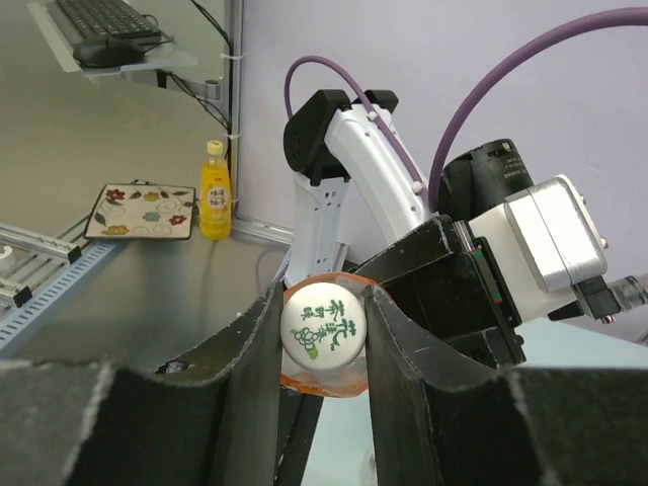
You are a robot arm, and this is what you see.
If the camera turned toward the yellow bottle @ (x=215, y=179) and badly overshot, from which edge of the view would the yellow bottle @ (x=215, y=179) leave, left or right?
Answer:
right
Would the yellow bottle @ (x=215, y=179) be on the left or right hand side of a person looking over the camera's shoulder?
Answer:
left
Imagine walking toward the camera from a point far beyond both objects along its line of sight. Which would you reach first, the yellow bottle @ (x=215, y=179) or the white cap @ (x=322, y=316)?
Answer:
the yellow bottle
